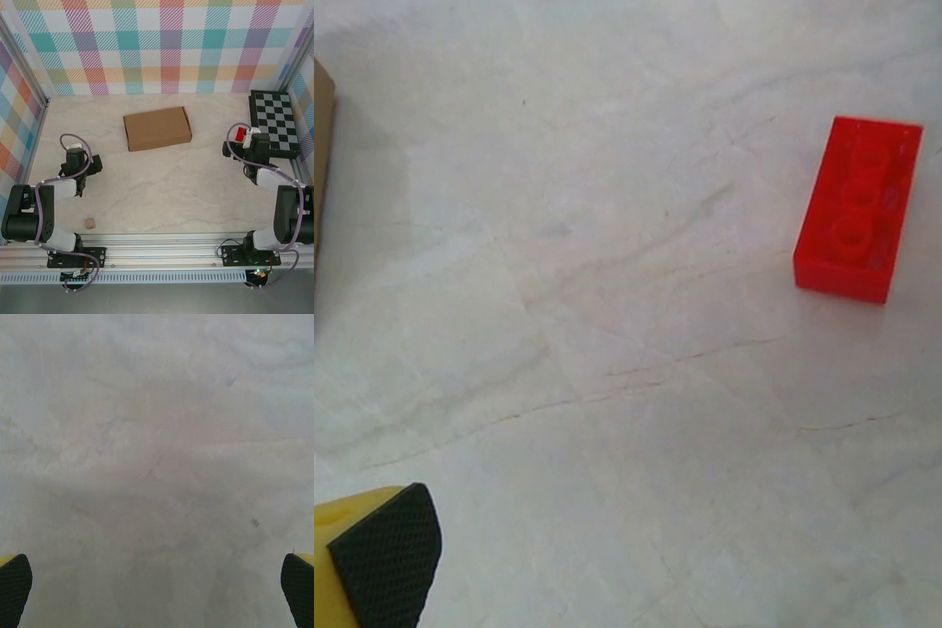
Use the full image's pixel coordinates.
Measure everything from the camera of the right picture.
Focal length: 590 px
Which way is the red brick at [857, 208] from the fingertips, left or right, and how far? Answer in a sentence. It comes to 4.8 centimeters to the right.
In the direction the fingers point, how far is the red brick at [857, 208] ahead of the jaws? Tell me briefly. 12.0 centimeters.
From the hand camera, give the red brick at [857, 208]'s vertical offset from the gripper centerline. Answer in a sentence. Jog 1.3 centimeters up.
